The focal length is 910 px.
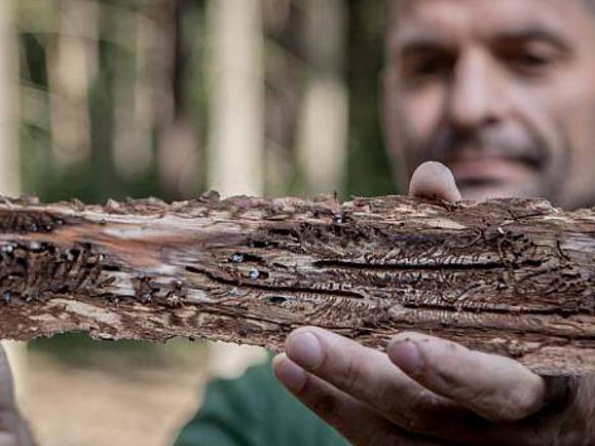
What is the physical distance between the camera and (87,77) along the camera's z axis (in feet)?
59.3

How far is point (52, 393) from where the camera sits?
1097 cm

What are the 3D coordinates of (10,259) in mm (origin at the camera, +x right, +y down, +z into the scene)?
(-451, 57, 1413)

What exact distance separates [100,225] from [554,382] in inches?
28.4

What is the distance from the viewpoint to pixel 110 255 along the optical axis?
1427 mm

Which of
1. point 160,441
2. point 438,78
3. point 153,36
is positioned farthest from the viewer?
point 153,36

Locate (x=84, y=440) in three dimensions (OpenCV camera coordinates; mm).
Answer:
(-2100, 2146, 8899)

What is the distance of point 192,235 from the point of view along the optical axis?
143cm

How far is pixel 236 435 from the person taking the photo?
255cm

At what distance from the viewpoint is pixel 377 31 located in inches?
610

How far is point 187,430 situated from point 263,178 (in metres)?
7.17

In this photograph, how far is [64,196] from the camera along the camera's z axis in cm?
1423

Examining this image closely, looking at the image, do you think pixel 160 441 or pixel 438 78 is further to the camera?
pixel 160 441

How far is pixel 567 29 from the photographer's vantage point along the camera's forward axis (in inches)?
93.4

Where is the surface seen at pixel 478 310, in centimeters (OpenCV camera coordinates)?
(28, 13, 140)

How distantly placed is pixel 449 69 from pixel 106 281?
51.2 inches

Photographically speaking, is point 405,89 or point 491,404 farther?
point 405,89

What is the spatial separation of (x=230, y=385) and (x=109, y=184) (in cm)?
1323

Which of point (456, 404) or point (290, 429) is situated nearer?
point (456, 404)

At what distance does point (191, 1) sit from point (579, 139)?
14455 millimetres

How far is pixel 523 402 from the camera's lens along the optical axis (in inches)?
48.4

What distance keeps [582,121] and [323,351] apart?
4.68ft

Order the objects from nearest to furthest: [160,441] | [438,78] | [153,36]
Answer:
[438,78]
[160,441]
[153,36]
